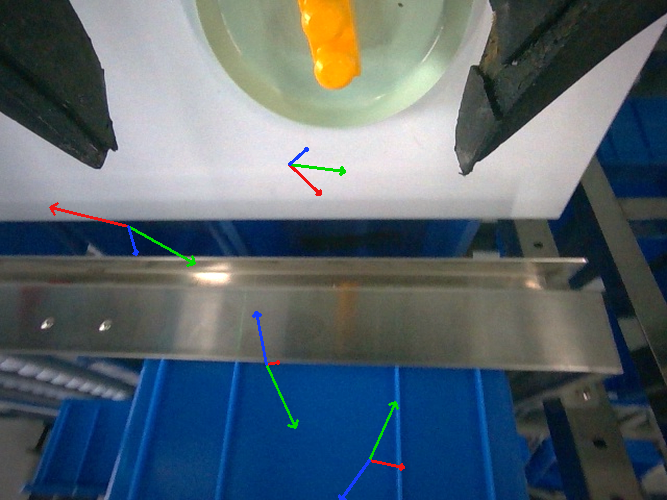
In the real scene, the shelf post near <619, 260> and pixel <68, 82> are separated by 56.8 centimeters, point to point.
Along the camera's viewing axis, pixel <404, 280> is 39.7 centimeters out.
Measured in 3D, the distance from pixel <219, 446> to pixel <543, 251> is 42.4 centimeters.
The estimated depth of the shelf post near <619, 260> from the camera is 48.9 centimeters.
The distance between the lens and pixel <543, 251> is 51.5 centimeters.
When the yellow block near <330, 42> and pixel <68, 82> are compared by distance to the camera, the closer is pixel <68, 82>.
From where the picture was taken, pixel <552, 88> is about 7.3 centimeters away.
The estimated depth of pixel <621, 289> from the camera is 47.3 centimeters.
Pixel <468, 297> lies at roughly 37.5 centimeters from the camera.
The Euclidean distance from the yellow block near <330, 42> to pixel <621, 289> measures 43.3 centimeters.
